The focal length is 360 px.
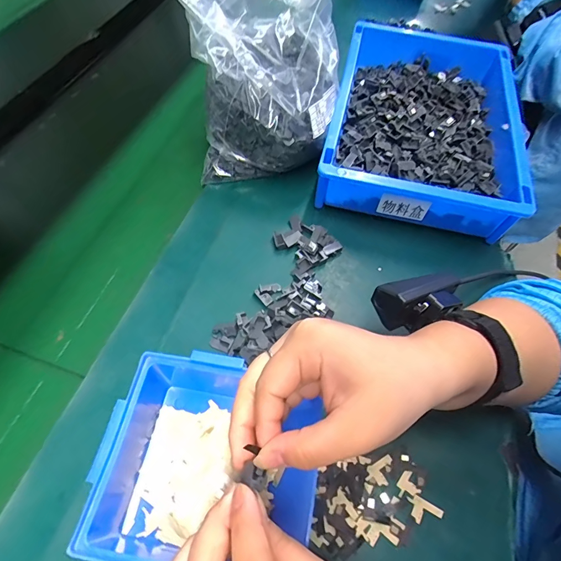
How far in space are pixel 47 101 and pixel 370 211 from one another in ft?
1.599

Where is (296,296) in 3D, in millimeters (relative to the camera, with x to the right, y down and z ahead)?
(15, 16, 352)

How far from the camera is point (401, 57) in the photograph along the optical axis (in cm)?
52.4

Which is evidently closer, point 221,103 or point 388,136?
point 221,103

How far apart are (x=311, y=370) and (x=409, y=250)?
26.2 centimetres

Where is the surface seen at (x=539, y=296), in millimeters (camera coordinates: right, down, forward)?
(203, 13, 284)

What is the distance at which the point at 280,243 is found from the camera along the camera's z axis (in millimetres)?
384

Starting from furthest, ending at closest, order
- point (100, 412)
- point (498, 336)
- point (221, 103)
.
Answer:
point (221, 103) → point (100, 412) → point (498, 336)

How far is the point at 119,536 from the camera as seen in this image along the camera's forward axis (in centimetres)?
25.2

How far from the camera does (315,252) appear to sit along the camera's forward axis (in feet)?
1.249

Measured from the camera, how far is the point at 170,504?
0.262 meters

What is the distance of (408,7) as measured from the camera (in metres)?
0.705

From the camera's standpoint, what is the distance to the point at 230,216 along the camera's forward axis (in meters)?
0.418

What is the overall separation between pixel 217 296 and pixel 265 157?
0.538ft

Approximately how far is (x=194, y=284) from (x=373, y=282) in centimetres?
18.3

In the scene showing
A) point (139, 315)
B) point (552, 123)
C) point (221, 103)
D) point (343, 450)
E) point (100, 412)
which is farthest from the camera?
point (552, 123)

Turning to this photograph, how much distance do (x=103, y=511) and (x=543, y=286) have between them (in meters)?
0.377

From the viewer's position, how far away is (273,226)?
410 millimetres

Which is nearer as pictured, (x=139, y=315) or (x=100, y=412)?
(x=100, y=412)

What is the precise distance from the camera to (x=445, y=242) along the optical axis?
0.407 metres

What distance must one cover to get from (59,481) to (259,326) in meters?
0.191

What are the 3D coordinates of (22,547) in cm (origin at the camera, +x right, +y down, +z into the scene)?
(-17.6, 18.3, 24.8)

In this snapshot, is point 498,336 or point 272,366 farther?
point 498,336
